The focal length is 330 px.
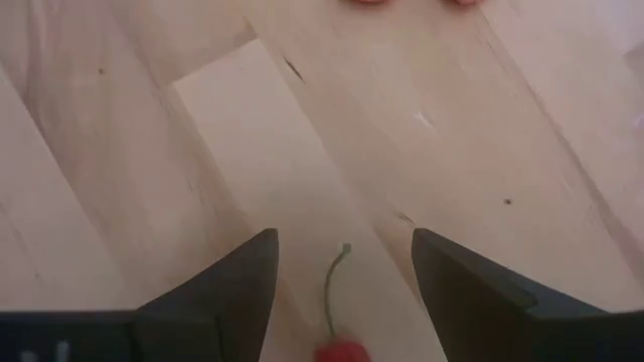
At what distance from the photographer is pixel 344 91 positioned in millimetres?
135

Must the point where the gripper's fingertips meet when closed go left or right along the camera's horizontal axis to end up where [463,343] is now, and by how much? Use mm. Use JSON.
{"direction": "right", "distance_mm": 24}

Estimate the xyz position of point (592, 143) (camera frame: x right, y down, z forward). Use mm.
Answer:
(119, -17, 141)

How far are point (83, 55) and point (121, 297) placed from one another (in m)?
0.096

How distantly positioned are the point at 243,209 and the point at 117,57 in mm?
80

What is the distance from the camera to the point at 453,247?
89 mm

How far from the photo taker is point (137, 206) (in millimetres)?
124

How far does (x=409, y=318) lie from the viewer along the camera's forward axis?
127 mm

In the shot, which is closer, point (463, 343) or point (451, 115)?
point (463, 343)

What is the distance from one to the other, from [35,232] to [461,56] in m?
0.184

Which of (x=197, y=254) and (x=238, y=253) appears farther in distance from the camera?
(x=197, y=254)

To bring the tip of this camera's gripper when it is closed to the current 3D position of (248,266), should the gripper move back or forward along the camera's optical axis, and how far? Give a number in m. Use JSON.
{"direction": "back", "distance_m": 0.033}

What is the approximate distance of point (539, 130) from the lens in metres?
0.140

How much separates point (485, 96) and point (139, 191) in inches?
5.80

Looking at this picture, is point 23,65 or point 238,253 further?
point 23,65

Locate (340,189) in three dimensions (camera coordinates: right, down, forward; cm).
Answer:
(0.8, 0.3, 13.0)

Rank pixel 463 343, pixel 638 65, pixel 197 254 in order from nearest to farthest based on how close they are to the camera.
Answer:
pixel 463 343
pixel 197 254
pixel 638 65

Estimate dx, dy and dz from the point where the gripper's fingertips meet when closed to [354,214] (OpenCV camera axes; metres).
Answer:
(0.003, -0.006, 0.020)

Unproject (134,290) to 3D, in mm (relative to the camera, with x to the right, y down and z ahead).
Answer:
(-69, 40, 120)

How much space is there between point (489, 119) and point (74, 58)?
0.563 ft

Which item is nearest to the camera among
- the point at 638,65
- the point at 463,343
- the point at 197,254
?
the point at 463,343

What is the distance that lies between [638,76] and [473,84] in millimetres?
79

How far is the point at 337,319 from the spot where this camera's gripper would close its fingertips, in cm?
3.8

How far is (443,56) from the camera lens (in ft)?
0.461

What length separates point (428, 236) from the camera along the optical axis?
0.098 m

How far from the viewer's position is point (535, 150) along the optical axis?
139mm

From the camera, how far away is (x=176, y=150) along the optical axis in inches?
5.00
